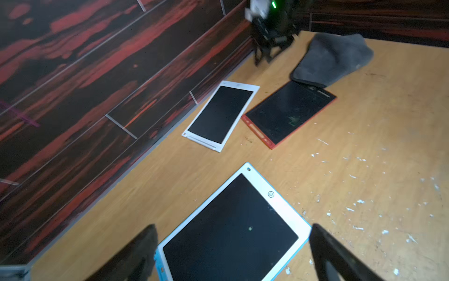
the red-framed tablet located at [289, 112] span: 8.5 in
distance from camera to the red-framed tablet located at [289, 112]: 16.7 in
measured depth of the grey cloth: 17.5 in
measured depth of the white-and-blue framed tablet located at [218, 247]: 12.1 in
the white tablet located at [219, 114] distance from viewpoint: 19.7 in
